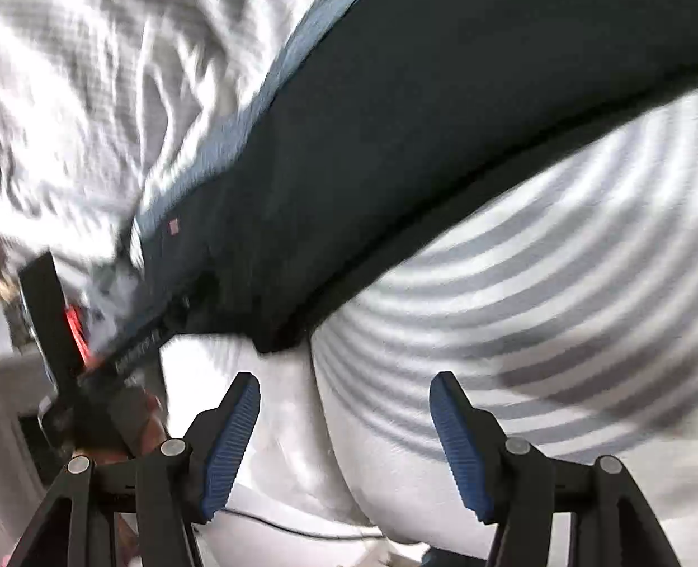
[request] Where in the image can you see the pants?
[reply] (462, 123)
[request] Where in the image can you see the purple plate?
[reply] I don't see the purple plate anywhere in the frame.
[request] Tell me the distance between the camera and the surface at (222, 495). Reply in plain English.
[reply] 2.8 in, roughly.
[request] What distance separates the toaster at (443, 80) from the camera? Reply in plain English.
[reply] This photo doesn't show any toaster.
